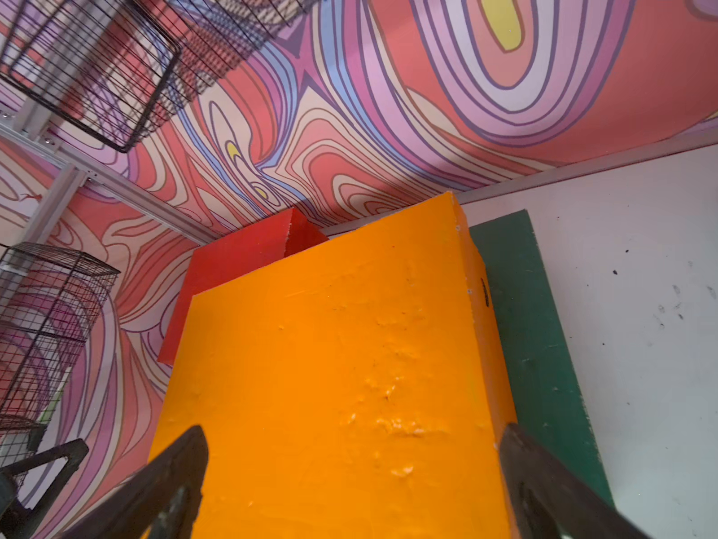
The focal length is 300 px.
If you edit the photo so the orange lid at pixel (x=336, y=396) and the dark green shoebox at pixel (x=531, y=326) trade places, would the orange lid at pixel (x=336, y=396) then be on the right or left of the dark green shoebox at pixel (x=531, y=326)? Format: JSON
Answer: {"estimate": "right"}
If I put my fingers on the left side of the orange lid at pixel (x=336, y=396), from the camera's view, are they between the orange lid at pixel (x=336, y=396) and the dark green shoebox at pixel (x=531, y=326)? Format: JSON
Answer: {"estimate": "no"}
